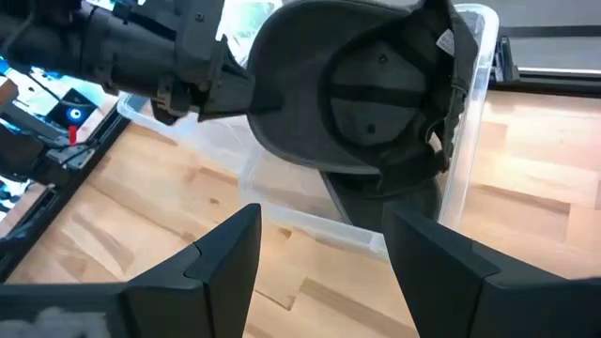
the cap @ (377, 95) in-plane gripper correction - 3 inches to the right; 1 inch up
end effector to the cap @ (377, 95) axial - 9 inches
